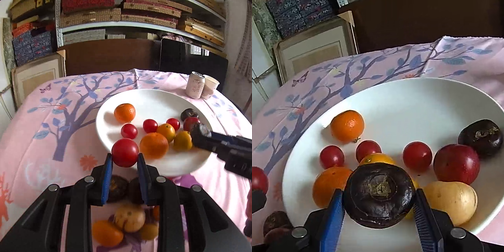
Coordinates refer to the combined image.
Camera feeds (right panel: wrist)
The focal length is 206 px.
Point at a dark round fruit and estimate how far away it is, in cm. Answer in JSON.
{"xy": [379, 196], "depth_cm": 11.2}
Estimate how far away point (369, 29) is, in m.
1.014
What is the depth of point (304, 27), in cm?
119.3
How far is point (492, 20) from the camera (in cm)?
75.2
